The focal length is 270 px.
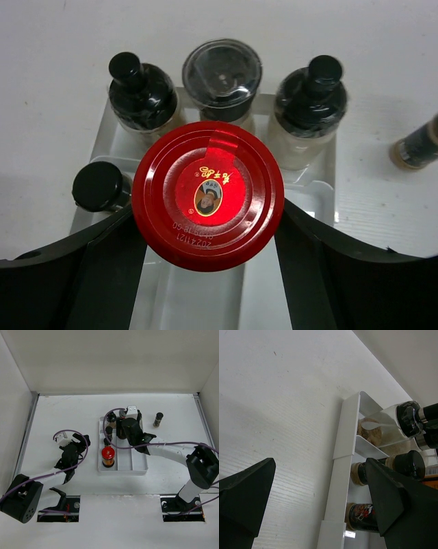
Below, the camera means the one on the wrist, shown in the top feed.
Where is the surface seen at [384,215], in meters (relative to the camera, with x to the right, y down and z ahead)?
(0.181, 0.053, 0.294)

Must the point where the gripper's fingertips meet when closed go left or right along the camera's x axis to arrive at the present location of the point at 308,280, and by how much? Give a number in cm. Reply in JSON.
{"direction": "right", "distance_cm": 3.5}

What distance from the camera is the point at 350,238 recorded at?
0.086 m

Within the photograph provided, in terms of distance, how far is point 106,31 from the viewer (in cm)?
40.1

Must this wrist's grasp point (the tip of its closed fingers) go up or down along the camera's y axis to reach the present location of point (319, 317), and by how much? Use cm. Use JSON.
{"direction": "down", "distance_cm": 2.6}

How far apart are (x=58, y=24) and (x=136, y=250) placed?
44.3cm

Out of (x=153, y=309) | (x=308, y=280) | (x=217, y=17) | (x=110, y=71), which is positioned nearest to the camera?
(x=308, y=280)

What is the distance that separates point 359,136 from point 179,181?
0.284m

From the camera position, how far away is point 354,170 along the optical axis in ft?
1.021

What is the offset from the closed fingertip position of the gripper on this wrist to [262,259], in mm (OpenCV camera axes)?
(51, 78, 136)

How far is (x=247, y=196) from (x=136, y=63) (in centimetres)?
15.0

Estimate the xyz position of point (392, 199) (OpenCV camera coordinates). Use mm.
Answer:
(193, 35, 298)

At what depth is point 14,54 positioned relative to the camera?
1.314 ft

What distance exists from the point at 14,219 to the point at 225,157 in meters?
0.333

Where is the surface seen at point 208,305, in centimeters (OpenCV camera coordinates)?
(-1.1, 14.1, 27.5)

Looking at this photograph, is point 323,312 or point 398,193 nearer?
point 323,312

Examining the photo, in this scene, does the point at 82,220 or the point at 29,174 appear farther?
the point at 29,174

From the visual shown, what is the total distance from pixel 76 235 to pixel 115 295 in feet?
0.087

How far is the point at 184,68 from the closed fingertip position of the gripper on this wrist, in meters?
0.117

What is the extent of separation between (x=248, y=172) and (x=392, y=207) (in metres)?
0.260

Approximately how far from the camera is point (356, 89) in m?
0.343

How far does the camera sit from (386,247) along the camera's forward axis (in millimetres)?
283

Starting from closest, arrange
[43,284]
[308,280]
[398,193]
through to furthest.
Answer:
[43,284], [308,280], [398,193]

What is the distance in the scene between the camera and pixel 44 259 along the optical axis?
6.9 cm

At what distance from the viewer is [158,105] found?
0.231m

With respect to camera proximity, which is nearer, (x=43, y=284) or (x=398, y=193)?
(x=43, y=284)

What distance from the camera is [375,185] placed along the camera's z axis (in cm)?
30.4
